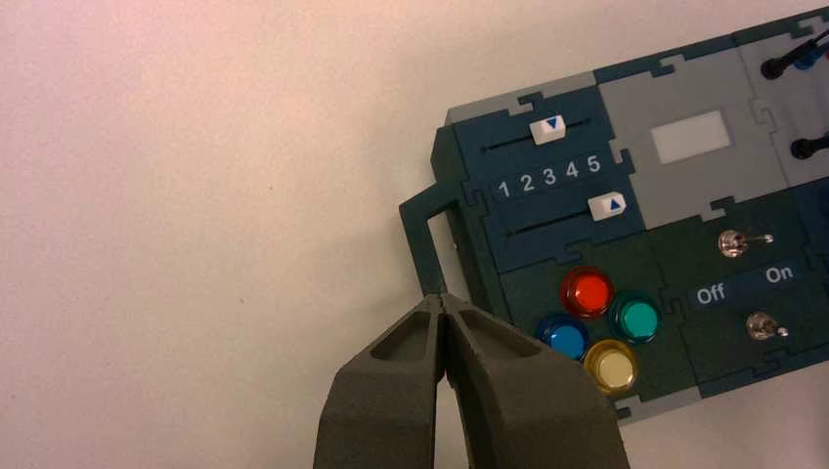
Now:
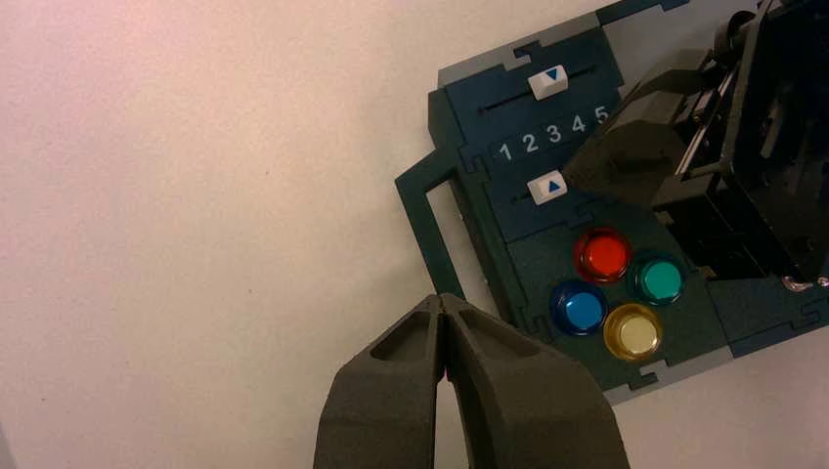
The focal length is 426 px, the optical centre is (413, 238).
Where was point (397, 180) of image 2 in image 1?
[402, 205]
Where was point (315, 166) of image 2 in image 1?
[318, 186]
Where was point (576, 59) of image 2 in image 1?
[573, 111]
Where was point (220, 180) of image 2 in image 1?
[224, 190]
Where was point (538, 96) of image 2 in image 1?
[537, 141]
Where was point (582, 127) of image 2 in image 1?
[575, 173]
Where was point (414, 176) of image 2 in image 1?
[418, 203]
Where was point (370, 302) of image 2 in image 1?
[360, 322]
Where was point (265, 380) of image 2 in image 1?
[248, 392]
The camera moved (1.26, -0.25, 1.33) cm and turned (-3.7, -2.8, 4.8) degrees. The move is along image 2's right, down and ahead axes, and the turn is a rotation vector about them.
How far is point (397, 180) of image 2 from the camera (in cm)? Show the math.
Same point in image 1: (402, 205)
Lens distortion: small
With the camera's turn undone = (402, 205) rotated by (3.7, 2.8, -4.8) degrees = (419, 177)
Shift in x = 419 - 397 = 22 px
Pixels from centre = 419 - 413 = 6 px
Depth = (focal length · move right - pixels from centre · move ahead) / shift = (426 · 1.26 - 6 · 1.33) / 22 = (536.76 - 7.98) / 22 = 528.78 / 22 = 24.0 cm
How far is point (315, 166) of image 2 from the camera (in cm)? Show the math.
Same point in image 1: (318, 186)
Lens distortion: small
With the camera's turn undone = (318, 186) rotated by (3.7, 2.8, -4.8) degrees = (334, 166)
Shift in x = 334 - 315 = 19 px
Pixels from centre = 334 - 413 = -79 px
Depth = (focal length · move right - pixels from centre · move ahead) / shift = (426 · 1.26 - (-79) · 1.33) / 19 = (536.76 - (-105.07)) / 19 = 641.83 / 19 = 33.8 cm
